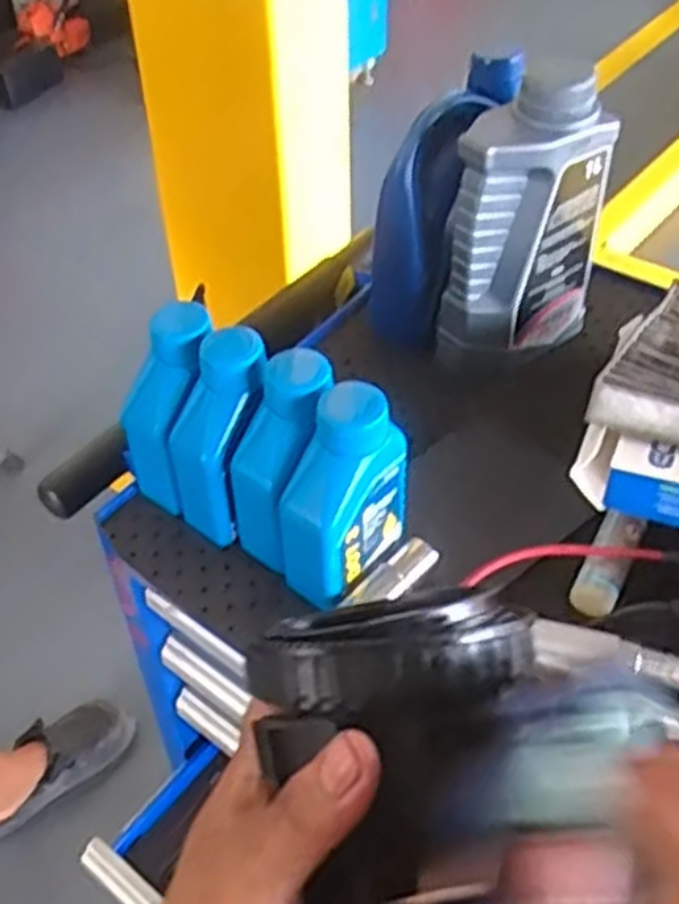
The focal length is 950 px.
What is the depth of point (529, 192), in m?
0.650
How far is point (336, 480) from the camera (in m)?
0.534
